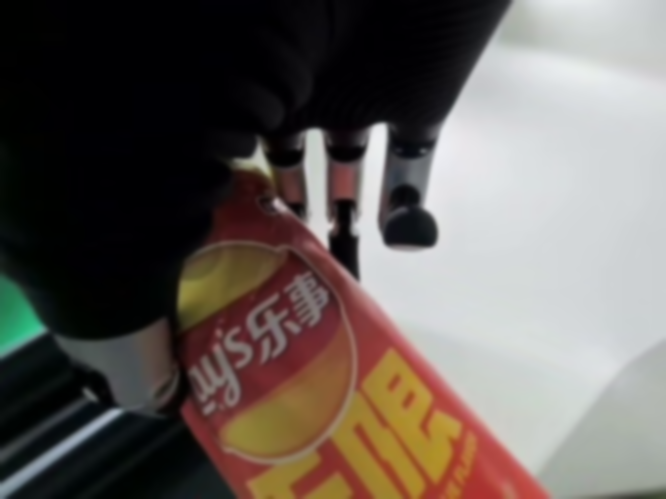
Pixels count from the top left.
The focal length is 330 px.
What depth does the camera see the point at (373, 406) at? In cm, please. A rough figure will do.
About 8 cm.
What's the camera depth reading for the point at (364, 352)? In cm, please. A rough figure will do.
9 cm from the camera.
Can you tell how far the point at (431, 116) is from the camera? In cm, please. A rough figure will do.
It's 9 cm away.
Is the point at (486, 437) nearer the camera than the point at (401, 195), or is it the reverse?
The point at (486, 437), I think.
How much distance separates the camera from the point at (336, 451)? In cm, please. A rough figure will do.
Close to 8 cm.
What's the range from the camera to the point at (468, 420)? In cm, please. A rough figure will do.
About 9 cm from the camera.
